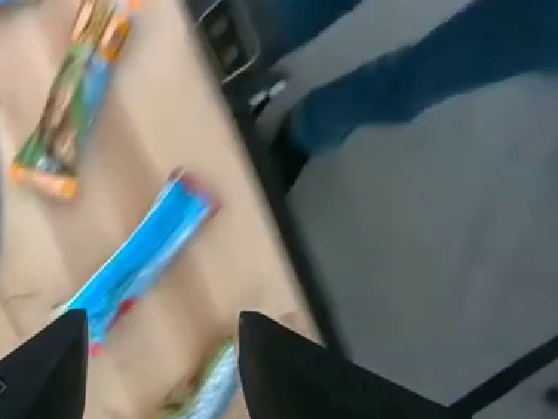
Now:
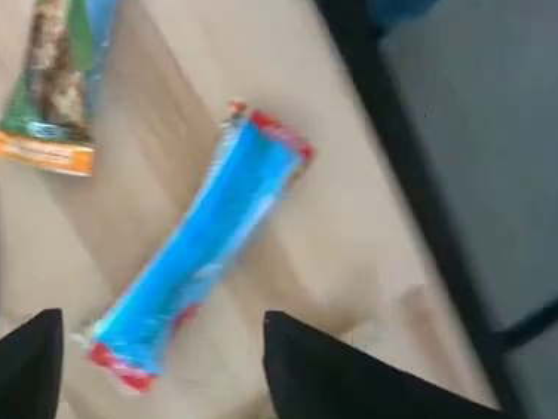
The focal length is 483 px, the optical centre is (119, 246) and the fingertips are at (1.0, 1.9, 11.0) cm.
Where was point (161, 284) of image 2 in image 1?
[109, 281]
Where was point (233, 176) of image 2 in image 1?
[165, 213]
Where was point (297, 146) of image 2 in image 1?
[210, 201]
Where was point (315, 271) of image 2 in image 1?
[218, 285]
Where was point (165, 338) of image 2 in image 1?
[110, 318]
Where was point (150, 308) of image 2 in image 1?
[101, 297]
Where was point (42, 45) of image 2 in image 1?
[52, 113]
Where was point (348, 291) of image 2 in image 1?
[241, 304]
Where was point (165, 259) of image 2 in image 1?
[115, 259]
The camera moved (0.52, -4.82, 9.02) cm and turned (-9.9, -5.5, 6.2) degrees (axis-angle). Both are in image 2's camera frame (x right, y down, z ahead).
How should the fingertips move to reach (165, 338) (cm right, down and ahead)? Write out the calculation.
Match in image 1: (110, 318)
Lens distortion: small
Without the rotation = (110, 318) rotated by (9.9, 5.5, -6.2) degrees = (160, 232)
Parallax in y = 232 - 338 = -106 px
Pixels from centre = 232 - 246 = -14 px
Depth = (focal length × move down - pixels from centre × move ahead) / parallax = (483 × (-4.82) - (-14) × 9.02) / (-106) = (-2328.06 - (-126.28)) / (-106) = -2201.78 / (-106) = 20.8 cm
Right of the camera = (x - centre x) × depth / focal length = (165 - 119) × 20.8 / 483 = 2.0 cm
Down from the camera = (y - centre y) × depth / focal length = (338 - 246) × 20.8 / 483 = 4.0 cm
Offset = (right, down, depth) - fingertips = (2.0, 4.0, 20.8) - (1.0, 1.9, 11.0) = (1.0, 2.1, 9.8) cm
Would the fingertips close on that exact spot? no
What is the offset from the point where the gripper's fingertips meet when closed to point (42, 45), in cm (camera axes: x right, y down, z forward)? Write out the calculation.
Match in image 1: (52, 113)
Lens distortion: small
Without the rotation = (52, 113) rotated by (9.9, 5.5, -6.2) degrees = (77, 26)
Parallax in x = 77 - 42 = 35 px
Pixels from centre = 77 - 119 = -42 px
Depth = (focal length × move right - pixels from centre × move ahead) / parallax = (483 × 0.52 - (-42) × 9.02) / 35 = (251.16 - (-378.84)) / 35 = 630 / 35 = 18.0 cm
Right of the camera = (x - centre x) × depth / focal length = (42 - 119) × 18.0 / 483 = -2.9 cm
Down from the camera = (y - centre y) × depth / focal length = (45 - 246) × 18.0 / 483 = -7.5 cm
Offset = (right, down, depth) - fingertips = (-2.9, -7.5, 18.0) - (1.0, 1.9, 11.0) = (-3.9, -9.4, 7.0) cm
Would the fingertips close on that exact spot? no
